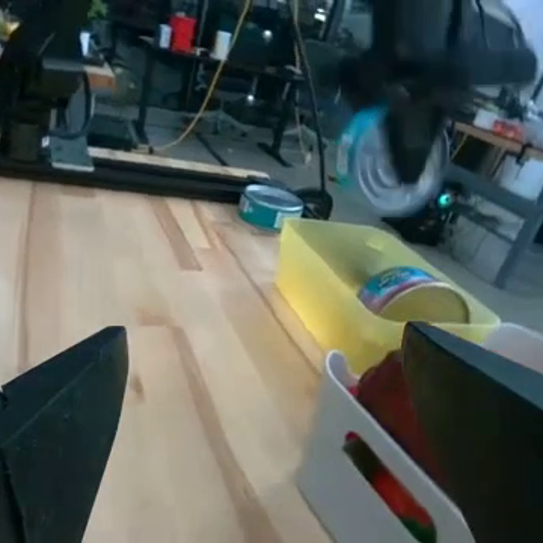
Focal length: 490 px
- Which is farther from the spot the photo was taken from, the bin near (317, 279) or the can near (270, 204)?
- the can
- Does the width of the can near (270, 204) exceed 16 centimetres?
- nope
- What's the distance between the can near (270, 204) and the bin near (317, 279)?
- approximately 24 centimetres
